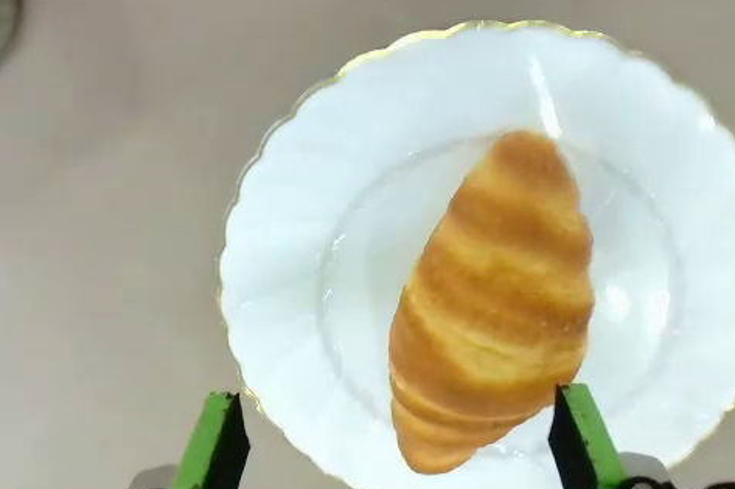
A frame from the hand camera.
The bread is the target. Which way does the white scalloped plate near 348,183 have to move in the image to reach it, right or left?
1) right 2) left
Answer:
1
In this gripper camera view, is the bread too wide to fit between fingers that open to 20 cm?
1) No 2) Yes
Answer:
1
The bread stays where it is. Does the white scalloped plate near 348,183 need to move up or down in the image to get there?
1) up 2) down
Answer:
2
